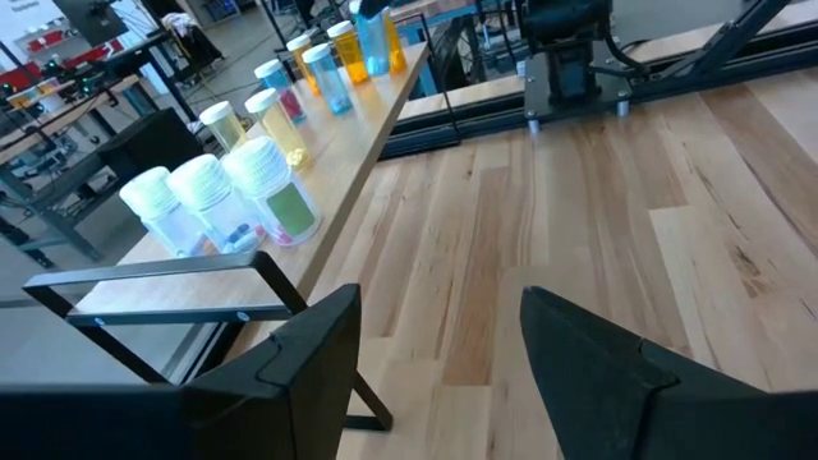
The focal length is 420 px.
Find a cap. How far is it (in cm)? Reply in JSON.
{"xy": [320, 50], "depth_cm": 37.6}
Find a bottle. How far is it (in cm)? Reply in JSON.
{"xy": [265, 107], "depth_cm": 31.4}
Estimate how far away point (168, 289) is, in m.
0.267
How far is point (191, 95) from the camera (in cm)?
422.7
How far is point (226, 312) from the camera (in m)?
0.230
